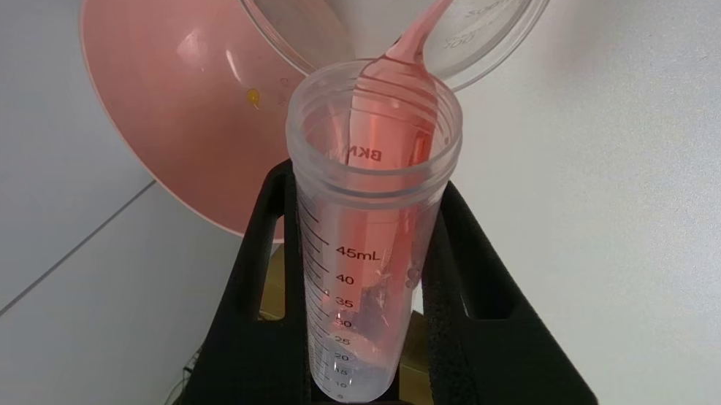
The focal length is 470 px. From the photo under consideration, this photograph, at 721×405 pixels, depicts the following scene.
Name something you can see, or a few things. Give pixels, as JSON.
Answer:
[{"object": "red tube", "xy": [364, 228]}]

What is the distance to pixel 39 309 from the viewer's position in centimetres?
35.4

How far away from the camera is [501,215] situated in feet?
0.91

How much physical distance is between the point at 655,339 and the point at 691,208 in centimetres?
10.0

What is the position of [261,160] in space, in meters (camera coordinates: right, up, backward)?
(-0.061, 0.026, -0.285)

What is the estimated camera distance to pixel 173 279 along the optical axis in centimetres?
53.9

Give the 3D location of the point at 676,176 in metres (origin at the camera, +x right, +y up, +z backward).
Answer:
(0.137, 0.011, -0.217)

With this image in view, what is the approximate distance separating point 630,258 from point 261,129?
0.22 metres

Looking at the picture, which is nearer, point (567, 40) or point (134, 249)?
point (567, 40)

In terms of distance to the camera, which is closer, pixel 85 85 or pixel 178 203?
pixel 85 85

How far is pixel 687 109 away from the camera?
0.645 ft

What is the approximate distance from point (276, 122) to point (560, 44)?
0.16 meters

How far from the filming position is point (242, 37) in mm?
253

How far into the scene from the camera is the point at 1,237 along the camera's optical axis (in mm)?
294

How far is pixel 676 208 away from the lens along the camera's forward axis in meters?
0.23

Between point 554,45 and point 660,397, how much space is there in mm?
243

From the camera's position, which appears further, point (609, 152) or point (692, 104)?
point (609, 152)

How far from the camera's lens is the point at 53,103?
28.9cm
